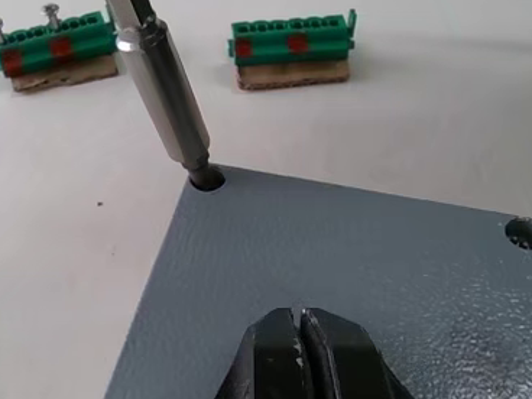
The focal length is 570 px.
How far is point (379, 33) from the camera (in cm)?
24.7
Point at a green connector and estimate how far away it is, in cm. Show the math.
Pixel: (310, 39)
Edges: (228, 48), (353, 33)
Span in pixels = √((353 - 228)² + (48 - 33)²) = 126 px
Physical span ≈ 4.9 cm
Distance = focal length × physical span / span in pixels = 570 × 4.9 / 126 = 22.2 cm
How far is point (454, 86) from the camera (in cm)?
22.9
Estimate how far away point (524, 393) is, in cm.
10.3
